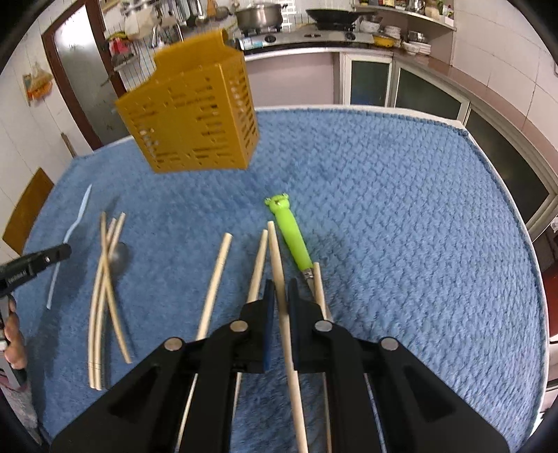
Operator: How much further from the lens than the yellow caddy at pixel (195, 121) is point (349, 169)? Give it in centimetres. Reply in plain English.
Robot: With the yellow caddy at pixel (195, 121) set to zero depth, point (349, 169) sits at 3.2 cm.
Operator: How much further from the lens than point (306, 338) is the blue towel at pixel (401, 194)? Give it in centimetres. Reply in plain English.
Robot: With point (306, 338) set to zero depth, the blue towel at pixel (401, 194) sits at 12.9 cm.
Operator: How much further from the lens than point (181, 272) is point (280, 178)? Give it in centimetres. Reply in plain English.
Robot: With point (181, 272) set to zero depth, point (280, 178) sits at 5.2 cm.
Operator: Tell me how far into the scene the green frog-handled utensil at pixel (289, 230) sits, measured from the camera. Give it in centimetres. Reply in plain English.
Robot: From the viewpoint of this photo, the green frog-handled utensil at pixel (289, 230) is 18.3 cm away.
